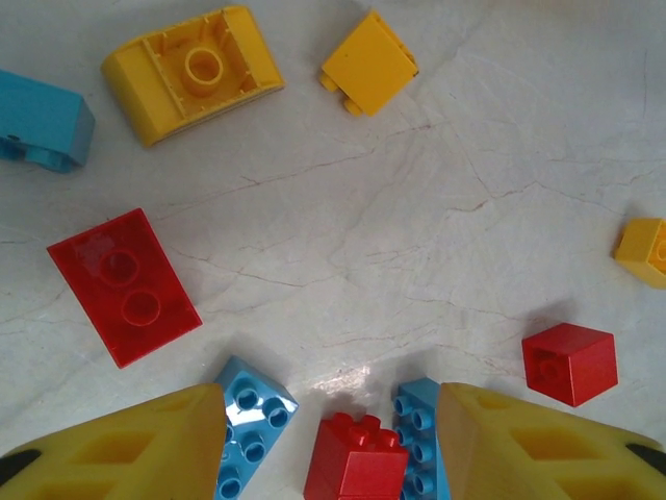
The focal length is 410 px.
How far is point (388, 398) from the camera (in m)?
0.21
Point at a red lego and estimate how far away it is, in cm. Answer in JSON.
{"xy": [356, 458], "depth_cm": 17.1}
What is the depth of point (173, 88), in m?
0.15
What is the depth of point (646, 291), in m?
0.29
